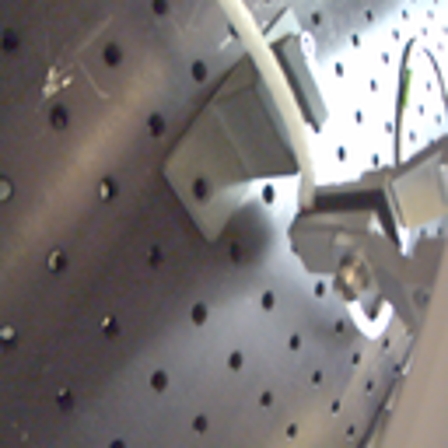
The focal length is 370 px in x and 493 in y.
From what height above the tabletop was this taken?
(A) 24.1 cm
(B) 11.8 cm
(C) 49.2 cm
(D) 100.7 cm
B
